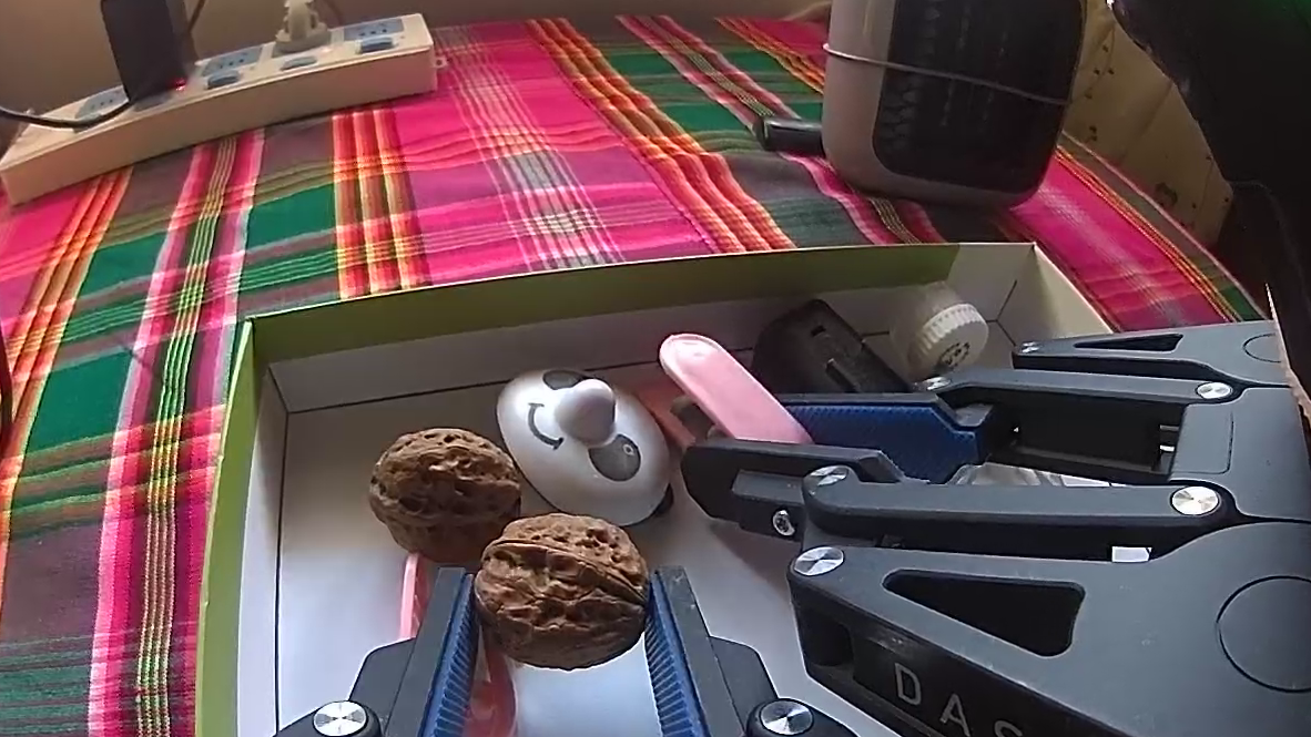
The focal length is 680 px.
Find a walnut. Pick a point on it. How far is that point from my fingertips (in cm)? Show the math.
Where the fingertips would meet: pixel (556, 593), depth ≈ 13.1 cm
Walnut: pixel (560, 583), depth ≈ 10.8 cm
Ahead = object depth − fingertip depth = 10.8 − 13.1 = -2.3 cm
Right of the fingertips ≈ 0.1 cm
Down from the fingertips ≈ -0.8 cm
Total distance = √(ahead² + right² + down²) = √((-2.3)² + 0.1² + (-0.8)²) = 2.4 cm
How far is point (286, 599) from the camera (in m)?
0.141
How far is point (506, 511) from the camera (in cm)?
13.9
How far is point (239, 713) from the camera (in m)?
0.105
